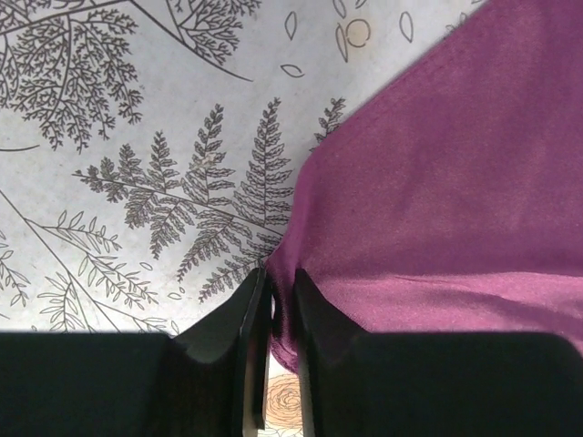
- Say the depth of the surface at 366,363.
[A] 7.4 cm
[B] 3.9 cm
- B
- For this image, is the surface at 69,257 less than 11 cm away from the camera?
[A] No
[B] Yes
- A
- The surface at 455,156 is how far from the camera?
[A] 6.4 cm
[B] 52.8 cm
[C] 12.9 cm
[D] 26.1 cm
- C
